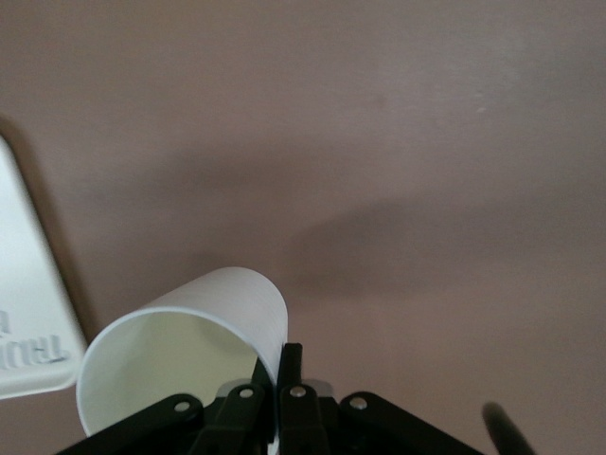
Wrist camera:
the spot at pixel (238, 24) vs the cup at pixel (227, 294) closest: The cup at pixel (227, 294).
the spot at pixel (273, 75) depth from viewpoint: 245 mm.
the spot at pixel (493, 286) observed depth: 277 mm.
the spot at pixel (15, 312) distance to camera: 292 mm.
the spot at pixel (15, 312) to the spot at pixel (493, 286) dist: 377 mm.
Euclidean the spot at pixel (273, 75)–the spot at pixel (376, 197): 110 mm.
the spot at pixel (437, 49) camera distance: 237 mm.
